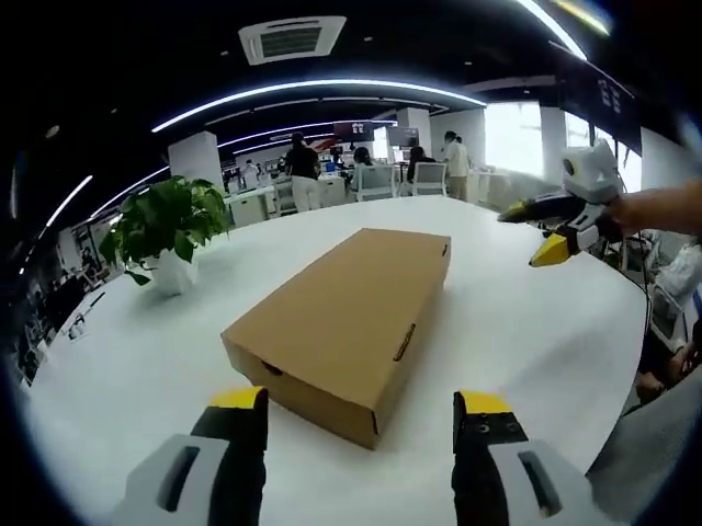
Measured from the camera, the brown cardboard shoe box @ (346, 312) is 19.7 cm away.
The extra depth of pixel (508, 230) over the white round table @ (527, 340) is 38.0 cm.
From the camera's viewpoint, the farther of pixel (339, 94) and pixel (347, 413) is pixel (339, 94).
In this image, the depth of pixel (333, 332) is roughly 17.8 cm.
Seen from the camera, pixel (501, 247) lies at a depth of 52.2 cm.
